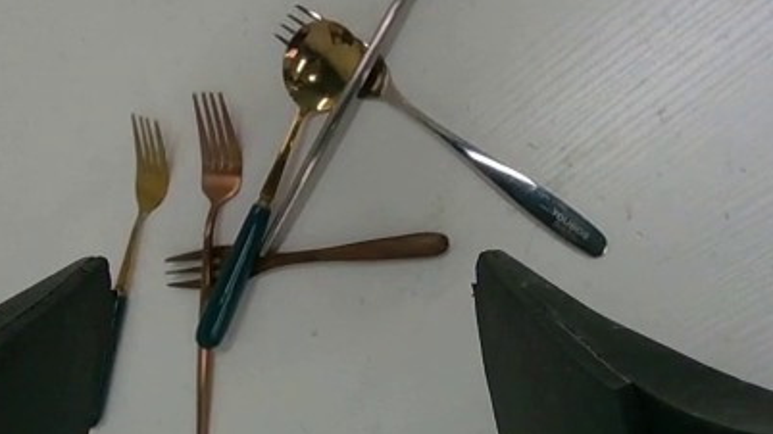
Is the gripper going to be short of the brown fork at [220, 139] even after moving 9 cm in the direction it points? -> yes
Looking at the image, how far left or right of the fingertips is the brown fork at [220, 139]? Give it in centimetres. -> left by 5 cm
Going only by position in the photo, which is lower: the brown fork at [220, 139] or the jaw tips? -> the jaw tips
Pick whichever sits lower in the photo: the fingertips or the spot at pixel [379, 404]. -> the spot at pixel [379, 404]
